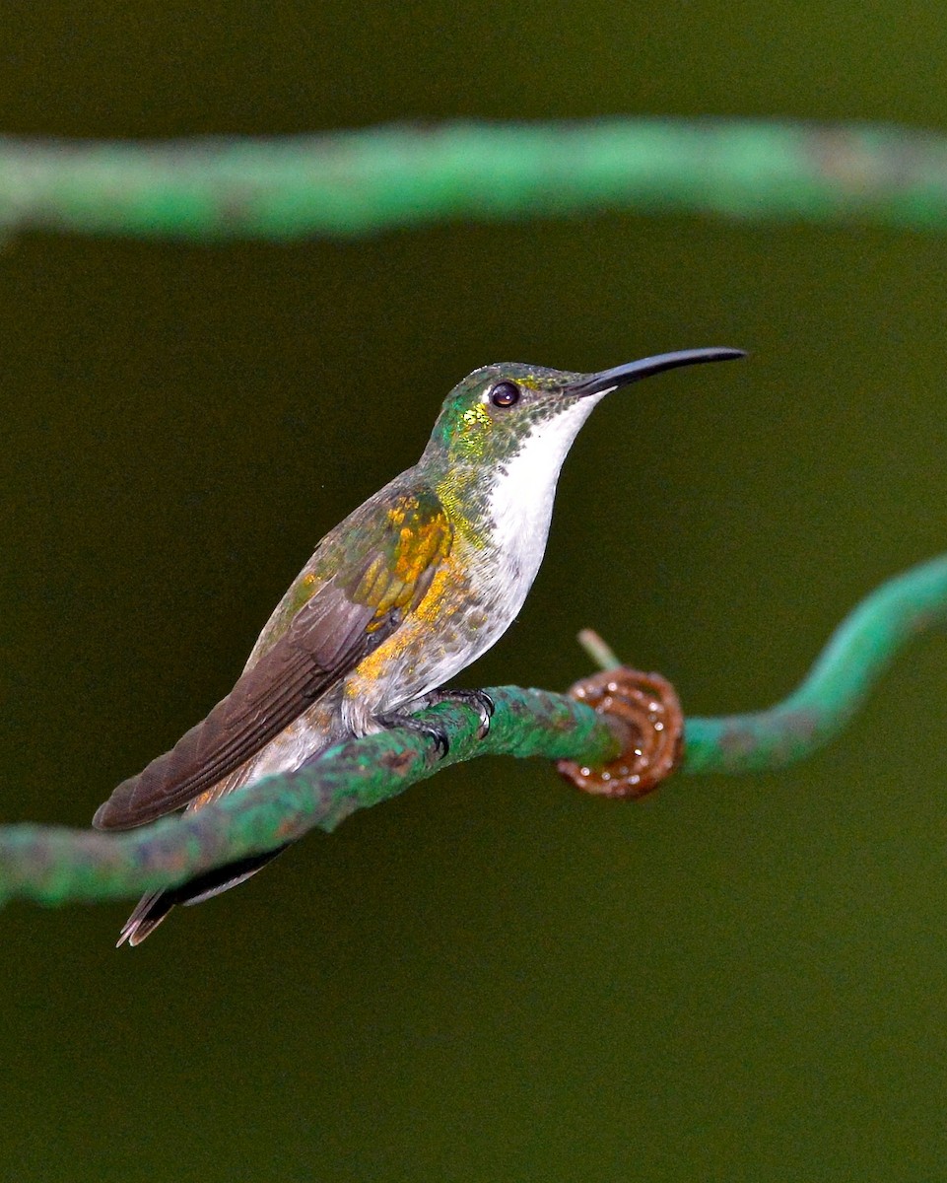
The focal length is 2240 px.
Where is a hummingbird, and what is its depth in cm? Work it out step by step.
Location: (385, 603)
Opposite edges: (120, 939), (716, 348)
Apparent span = √((716 − 120)² + (939 − 348)²) = 839 px
Physical span ≈ 9.5 cm
Distance = focal length × physical span ÷ apparent span = 2240 × 9.5 ÷ 839 = 25.4 cm
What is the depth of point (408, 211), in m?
0.166
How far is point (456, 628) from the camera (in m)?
0.254
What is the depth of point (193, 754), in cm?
21.5
